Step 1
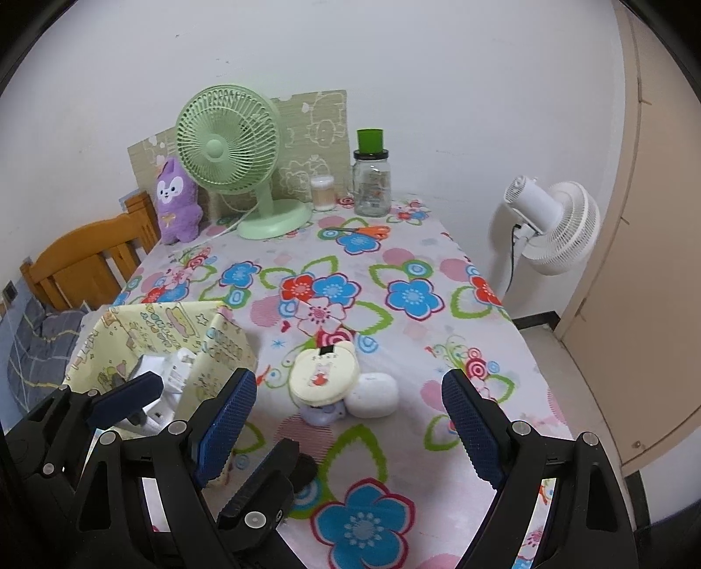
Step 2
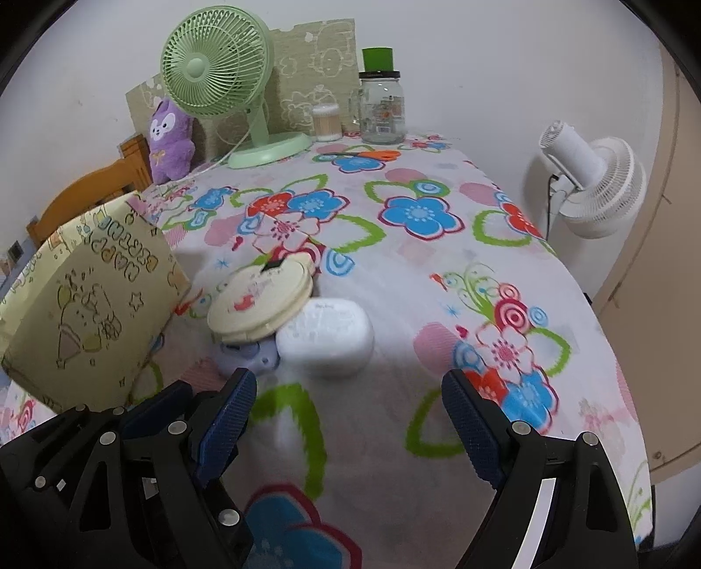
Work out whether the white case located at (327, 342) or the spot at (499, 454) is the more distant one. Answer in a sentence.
Between the spot at (499, 454) and the white case located at (327, 342), the one that lies farther from the camera is the white case located at (327, 342).

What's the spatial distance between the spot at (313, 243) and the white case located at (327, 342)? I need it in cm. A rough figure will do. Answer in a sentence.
The spot at (313, 243) and the white case located at (327, 342) are 11 cm apart.

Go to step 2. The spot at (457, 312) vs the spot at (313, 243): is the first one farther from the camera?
no

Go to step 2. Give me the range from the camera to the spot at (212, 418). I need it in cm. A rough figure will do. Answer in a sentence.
Along the camera's viewing axis, the spot at (212, 418) is 8 cm out.

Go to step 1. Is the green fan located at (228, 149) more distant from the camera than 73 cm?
no

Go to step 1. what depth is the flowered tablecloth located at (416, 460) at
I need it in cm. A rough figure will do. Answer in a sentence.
The distance between the lens and the flowered tablecloth located at (416, 460) is 20 cm.

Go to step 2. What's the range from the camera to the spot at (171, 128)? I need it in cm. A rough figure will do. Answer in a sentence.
Relative to the camera, the spot at (171, 128) sits at a depth of 40 cm.

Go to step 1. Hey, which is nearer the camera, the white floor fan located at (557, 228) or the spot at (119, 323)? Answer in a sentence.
When the white floor fan located at (557, 228) and the spot at (119, 323) are compared by distance to the camera, the closer is the spot at (119, 323).

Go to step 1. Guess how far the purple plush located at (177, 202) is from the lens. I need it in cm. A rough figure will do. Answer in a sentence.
The estimated depth of the purple plush located at (177, 202) from the camera is 51 cm.

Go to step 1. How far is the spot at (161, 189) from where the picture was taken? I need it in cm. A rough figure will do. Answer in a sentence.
By my estimate, the spot at (161, 189) is 50 cm from the camera.

